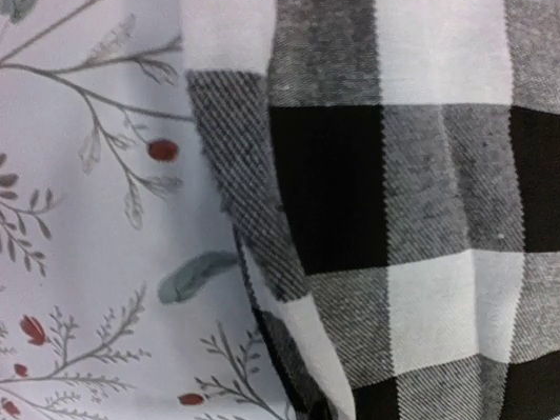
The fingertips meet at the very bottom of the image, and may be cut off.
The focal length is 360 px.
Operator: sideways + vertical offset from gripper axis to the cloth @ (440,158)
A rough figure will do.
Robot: 3 centimeters to the right and 6 centimeters up
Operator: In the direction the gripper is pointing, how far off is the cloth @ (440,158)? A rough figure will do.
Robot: Around 3 centimeters
